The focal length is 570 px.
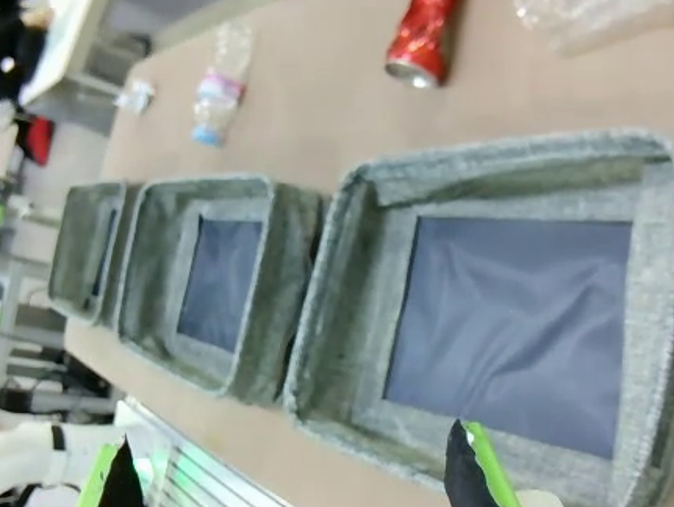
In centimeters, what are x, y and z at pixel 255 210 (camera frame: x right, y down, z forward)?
(-9.3, -5.0, 66.0)

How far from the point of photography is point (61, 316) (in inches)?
89.99

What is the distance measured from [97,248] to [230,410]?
521mm

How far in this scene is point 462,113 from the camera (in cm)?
48.7

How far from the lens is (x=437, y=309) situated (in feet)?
1.481

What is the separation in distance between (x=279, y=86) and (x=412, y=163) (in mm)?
335

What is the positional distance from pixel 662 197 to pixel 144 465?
0.966m

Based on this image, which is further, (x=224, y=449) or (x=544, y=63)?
(x=224, y=449)

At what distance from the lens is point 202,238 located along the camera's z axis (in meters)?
0.730

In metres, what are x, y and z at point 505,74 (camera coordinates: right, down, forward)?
(0.146, -0.153, 0.461)

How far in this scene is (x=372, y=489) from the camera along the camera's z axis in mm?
462

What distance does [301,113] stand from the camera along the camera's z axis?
65.5 centimetres

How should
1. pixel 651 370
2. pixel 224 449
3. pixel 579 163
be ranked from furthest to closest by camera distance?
pixel 224 449 → pixel 579 163 → pixel 651 370

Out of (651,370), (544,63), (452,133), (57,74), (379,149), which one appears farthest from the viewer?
(57,74)

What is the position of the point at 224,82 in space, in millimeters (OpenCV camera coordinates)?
(-147, -232, 738)

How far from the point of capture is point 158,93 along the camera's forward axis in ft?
3.198

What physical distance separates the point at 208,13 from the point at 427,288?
2984mm

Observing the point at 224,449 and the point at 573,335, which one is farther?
the point at 224,449

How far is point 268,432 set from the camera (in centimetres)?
57.0

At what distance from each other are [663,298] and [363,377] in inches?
10.90

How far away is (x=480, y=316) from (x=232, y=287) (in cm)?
33.4

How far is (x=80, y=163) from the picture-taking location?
12.651 feet

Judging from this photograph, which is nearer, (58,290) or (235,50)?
(235,50)
